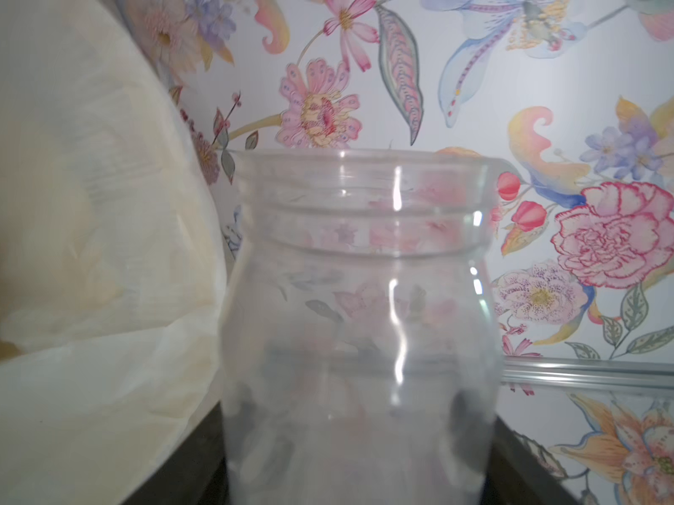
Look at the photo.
Of the spot at (142, 71) and the spot at (599, 349), the camera is farther from the spot at (599, 349).
The actual distance between the spot at (571, 19) and the spot at (317, 42) is close to 309 mm.
Of the spot at (630, 267) and the spot at (571, 19), the one sitting further away is the spot at (630, 267).
The z-distance from the camera to the spot at (155, 35) is 458 mm.
The spot at (409, 128) has a depth from the camera of 409 mm.
